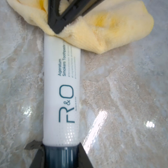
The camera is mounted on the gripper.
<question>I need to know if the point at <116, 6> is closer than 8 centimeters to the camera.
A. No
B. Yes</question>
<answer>A</answer>
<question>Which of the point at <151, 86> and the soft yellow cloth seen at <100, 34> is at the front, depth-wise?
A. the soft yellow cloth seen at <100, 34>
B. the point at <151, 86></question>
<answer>A</answer>
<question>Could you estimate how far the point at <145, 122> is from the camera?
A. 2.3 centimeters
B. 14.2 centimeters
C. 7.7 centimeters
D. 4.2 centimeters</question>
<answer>B</answer>
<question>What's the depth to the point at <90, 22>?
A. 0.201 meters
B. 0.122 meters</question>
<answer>B</answer>
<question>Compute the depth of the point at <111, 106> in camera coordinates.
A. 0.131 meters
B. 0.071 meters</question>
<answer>A</answer>
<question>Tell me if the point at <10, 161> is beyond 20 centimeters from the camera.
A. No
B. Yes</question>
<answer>A</answer>
